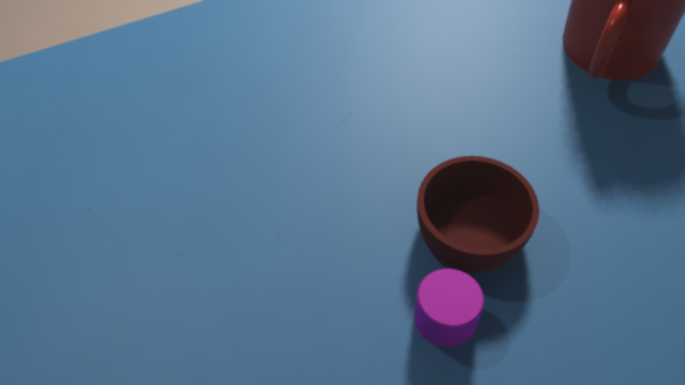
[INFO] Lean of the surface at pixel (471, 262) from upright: 8 deg
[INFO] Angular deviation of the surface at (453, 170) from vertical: 5 deg
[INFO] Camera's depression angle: 54 deg
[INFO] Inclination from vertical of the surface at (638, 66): 3 deg
